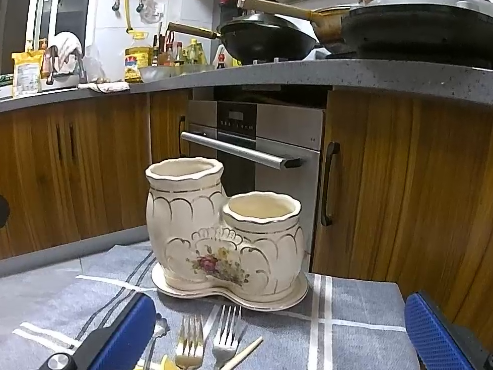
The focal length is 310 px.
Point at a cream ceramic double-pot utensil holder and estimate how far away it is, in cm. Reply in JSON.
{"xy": [240, 245], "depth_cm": 29.2}
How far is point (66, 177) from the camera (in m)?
1.12
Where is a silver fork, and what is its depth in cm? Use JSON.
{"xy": [226, 343], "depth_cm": 28.7}
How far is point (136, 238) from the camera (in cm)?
144.4
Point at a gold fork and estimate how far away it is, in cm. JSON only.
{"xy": [190, 338], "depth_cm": 28.6}
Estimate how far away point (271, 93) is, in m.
0.78
